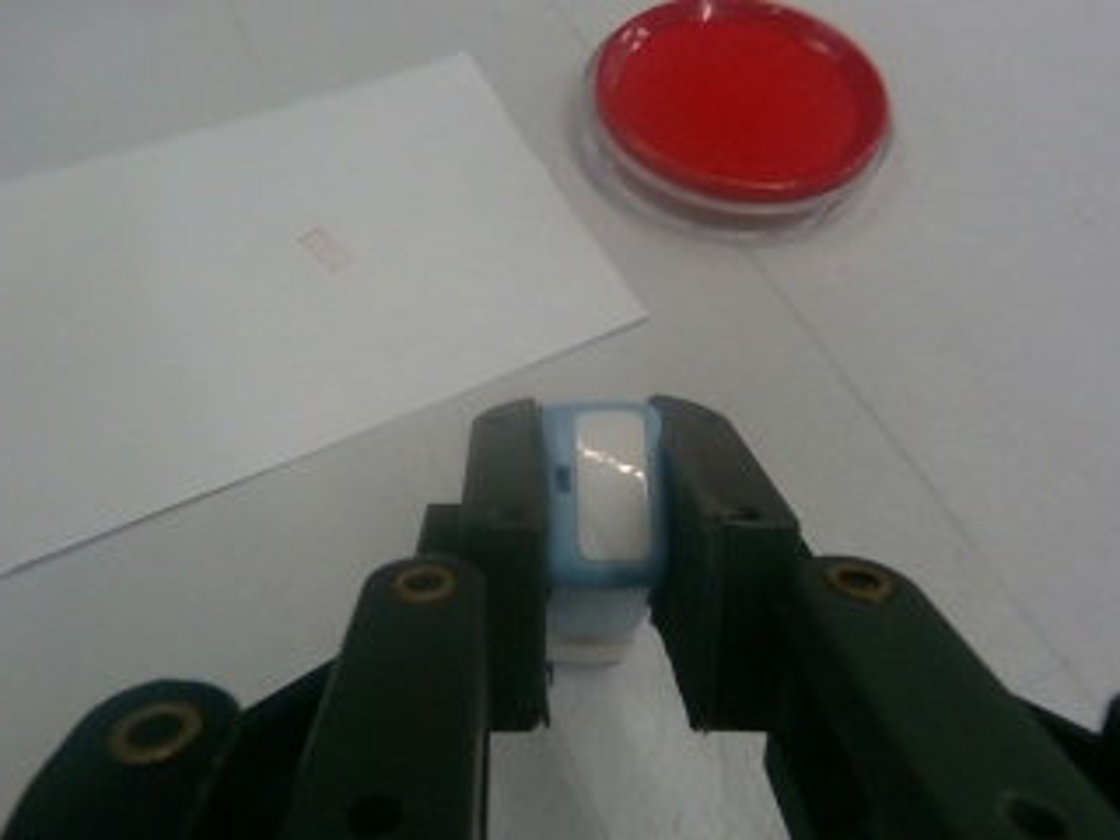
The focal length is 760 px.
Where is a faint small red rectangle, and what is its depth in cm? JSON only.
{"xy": [327, 250], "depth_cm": 18.6}
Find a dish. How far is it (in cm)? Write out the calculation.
Location: (740, 110)
Edge pixels: (596, 108), (887, 108)
Span in the image = 887 - 596 = 291 px
True span: about 7.4 cm
Distance = focal length * true span / span in the image = 760 * 7.4 / 291 = 19.3 cm
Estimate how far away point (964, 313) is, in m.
0.180
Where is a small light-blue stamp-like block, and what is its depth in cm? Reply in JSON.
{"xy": [600, 509], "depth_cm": 9.0}
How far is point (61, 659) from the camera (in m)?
0.139
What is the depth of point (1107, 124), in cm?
21.3
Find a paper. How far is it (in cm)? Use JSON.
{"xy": [250, 281], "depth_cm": 18.1}
